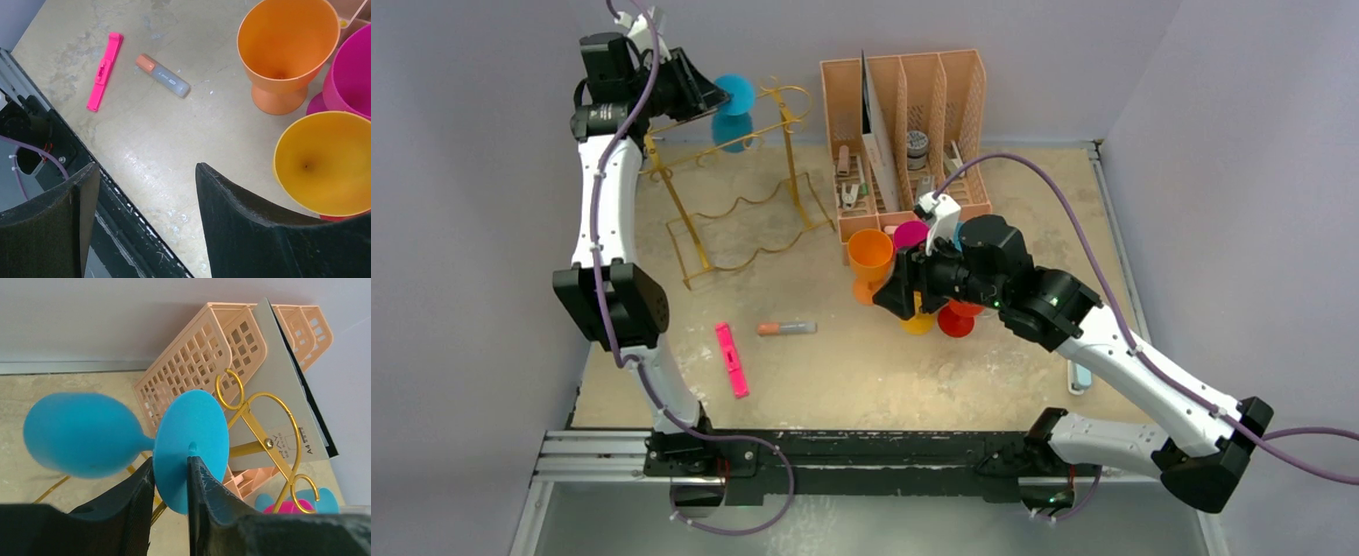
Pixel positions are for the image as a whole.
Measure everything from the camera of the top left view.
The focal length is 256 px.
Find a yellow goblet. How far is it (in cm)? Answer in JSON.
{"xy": [334, 166], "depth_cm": 24.8}
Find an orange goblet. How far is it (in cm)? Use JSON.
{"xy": [287, 37], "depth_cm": 27.2}
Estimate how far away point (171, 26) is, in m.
0.463
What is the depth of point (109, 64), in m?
0.495
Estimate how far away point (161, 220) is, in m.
0.425
